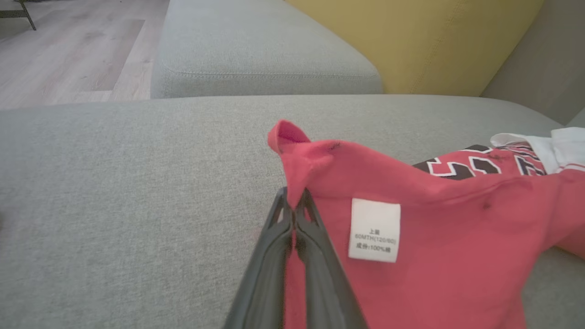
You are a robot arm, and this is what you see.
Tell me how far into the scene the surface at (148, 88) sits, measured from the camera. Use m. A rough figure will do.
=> Roughly 0.98 m.
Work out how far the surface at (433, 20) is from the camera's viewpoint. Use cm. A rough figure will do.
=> Roughly 49 cm.
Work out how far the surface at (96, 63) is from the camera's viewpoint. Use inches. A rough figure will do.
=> Roughly 43 in.
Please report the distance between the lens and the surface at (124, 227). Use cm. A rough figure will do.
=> Roughly 14 cm.
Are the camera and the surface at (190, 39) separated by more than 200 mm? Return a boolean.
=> True
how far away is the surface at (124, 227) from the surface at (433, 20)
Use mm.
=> Roughly 678 mm.
